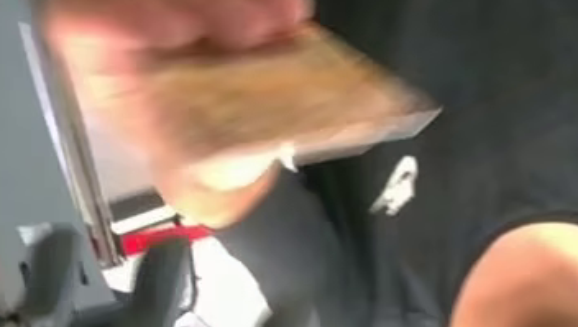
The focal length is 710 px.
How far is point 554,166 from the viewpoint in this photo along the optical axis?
0.572 m

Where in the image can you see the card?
[278, 102]

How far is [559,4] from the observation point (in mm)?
590

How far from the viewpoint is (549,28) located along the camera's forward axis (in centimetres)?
58.3

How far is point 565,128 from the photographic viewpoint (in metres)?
0.573

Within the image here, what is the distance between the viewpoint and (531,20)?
1.919ft
